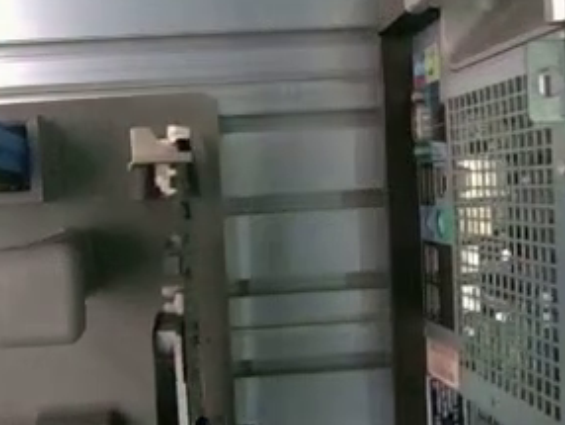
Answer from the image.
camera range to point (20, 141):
31.4 cm.
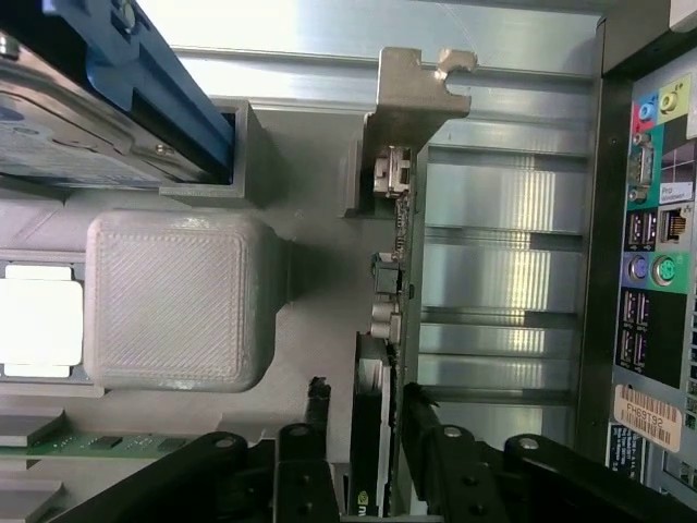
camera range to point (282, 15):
20.8 cm.
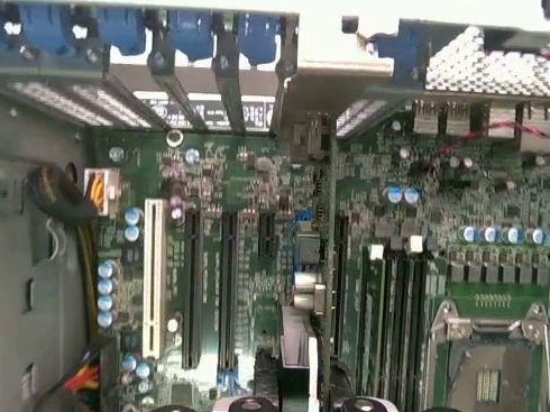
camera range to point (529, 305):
25.8 cm.
